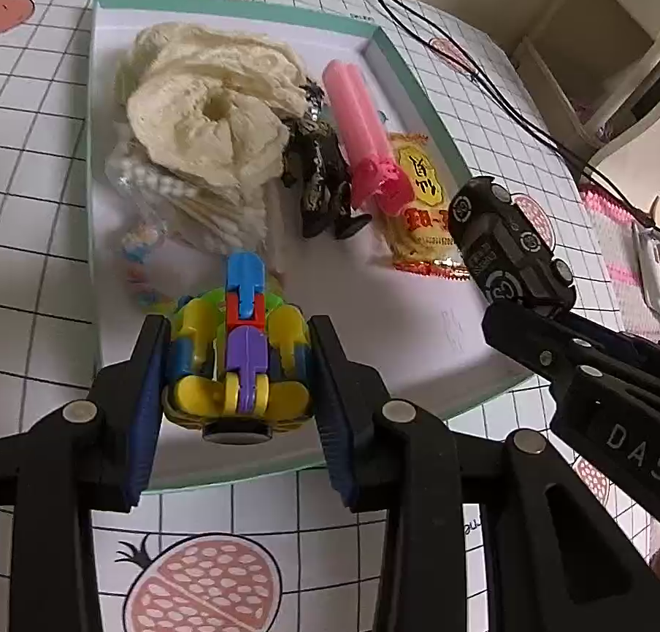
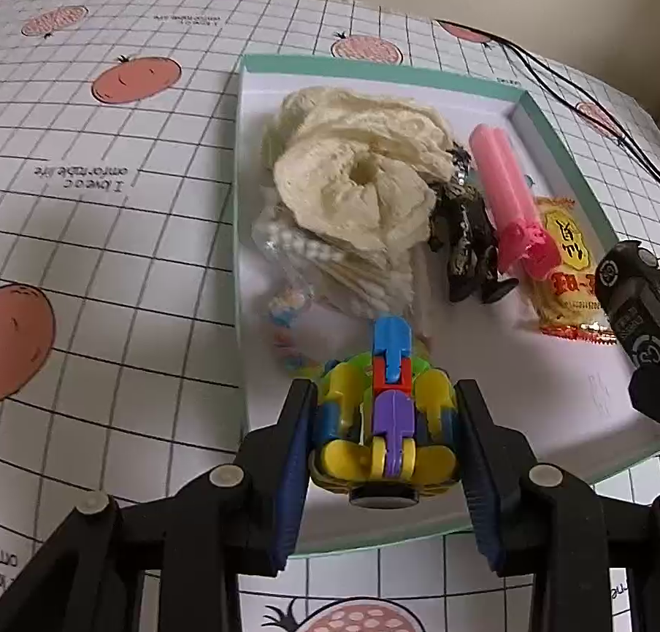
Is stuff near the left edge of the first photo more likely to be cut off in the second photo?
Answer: no
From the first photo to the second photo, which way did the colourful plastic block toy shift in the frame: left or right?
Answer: right
